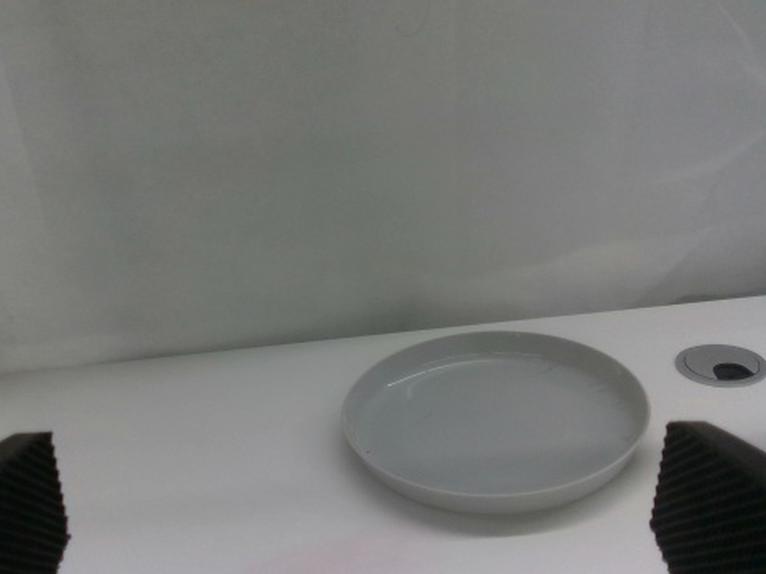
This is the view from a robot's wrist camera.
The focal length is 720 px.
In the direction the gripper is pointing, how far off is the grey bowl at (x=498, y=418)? 12 in.
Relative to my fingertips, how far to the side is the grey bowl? 4 in to the right.
